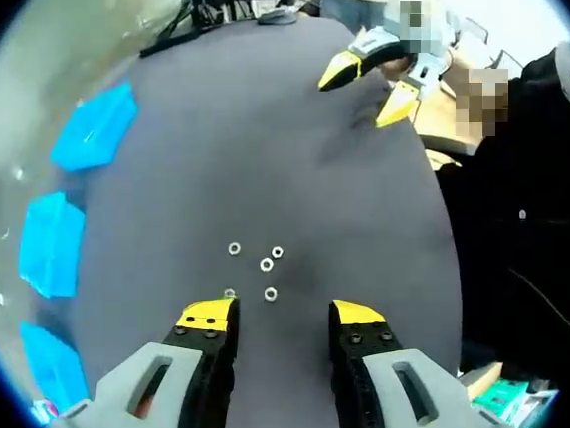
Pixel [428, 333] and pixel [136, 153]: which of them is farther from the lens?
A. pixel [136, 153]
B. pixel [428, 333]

A

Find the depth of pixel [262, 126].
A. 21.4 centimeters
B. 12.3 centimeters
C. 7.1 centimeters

A

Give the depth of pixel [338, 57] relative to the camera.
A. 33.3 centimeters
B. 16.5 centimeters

B

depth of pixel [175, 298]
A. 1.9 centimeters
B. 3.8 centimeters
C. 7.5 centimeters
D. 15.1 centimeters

D

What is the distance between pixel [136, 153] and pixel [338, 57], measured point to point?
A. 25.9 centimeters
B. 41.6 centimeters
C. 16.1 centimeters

A

